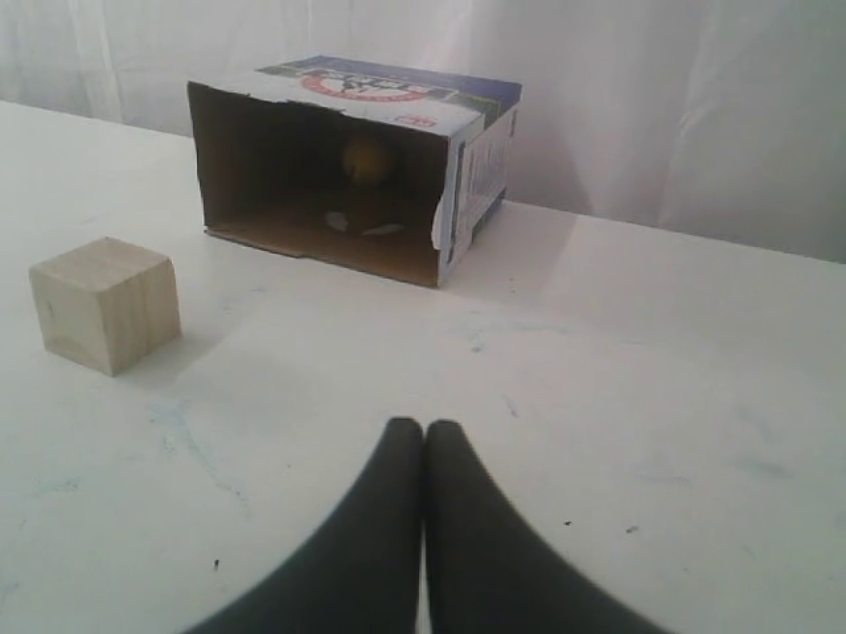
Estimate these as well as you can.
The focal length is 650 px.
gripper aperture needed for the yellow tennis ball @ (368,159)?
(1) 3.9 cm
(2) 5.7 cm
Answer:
2
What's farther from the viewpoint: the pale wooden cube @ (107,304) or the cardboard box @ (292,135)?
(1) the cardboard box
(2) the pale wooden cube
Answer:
1
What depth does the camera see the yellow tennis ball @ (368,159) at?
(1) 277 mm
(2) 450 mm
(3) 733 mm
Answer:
3
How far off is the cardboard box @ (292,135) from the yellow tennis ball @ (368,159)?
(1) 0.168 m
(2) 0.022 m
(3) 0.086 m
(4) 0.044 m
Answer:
3
